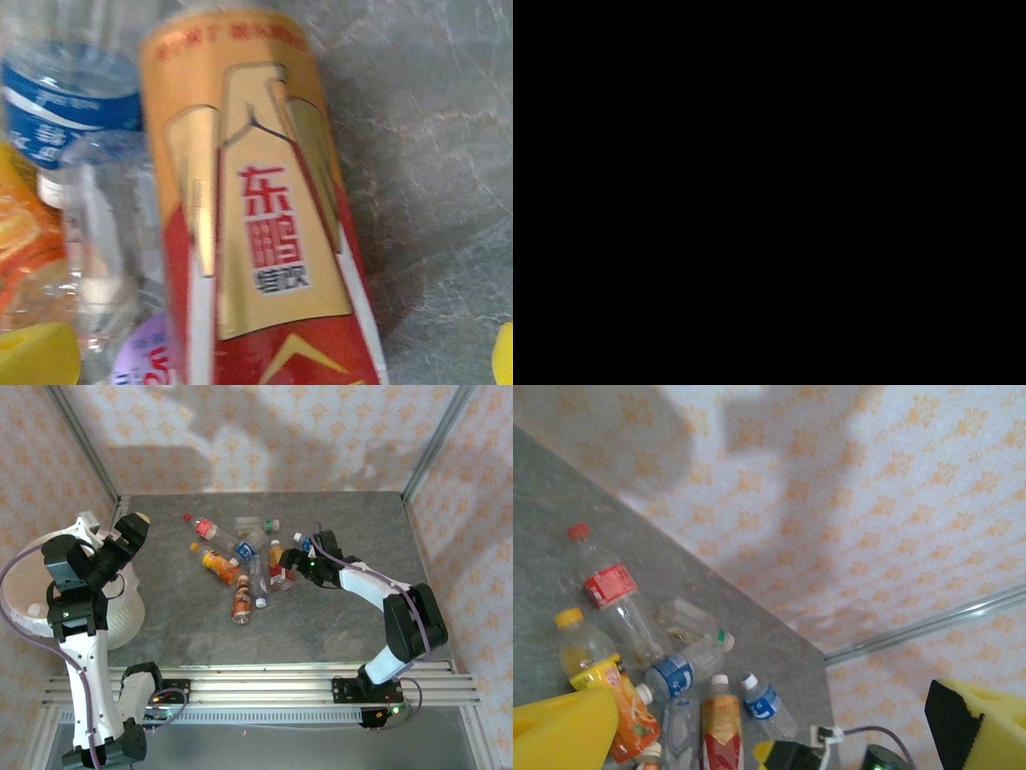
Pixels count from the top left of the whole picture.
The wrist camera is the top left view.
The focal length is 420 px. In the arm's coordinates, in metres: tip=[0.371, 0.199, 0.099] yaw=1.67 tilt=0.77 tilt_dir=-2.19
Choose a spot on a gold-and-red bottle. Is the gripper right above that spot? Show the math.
Gold-and-red bottle: at (259, 231)
Where the gripper would land: (339, 316)
Error right in the image ~ -0.021 m
Error up in the image ~ 0.022 m
Image right, in the arm's axes = (cos(yaw), sin(yaw)) = (cos(1.67), sin(1.67)) = (-0.099, 0.995)
Image up, in the arm's axes = (-sin(yaw), cos(yaw)) = (-0.995, -0.099)
Move = error right * image right + error up * image up = -0.021 * (-0.099, 0.995) + 0.022 * (-0.995, -0.099) = (-0.020, -0.023) m
Target = tip + move = (0.371, 0.199) + (-0.020, -0.023) = (0.351, 0.176) m
Distance to move = sqrt((-0.020)**2 + (-0.023)**2) = 0.030 m
Lined up (within 0.02 m)? 0.030 >= 0.02, so no
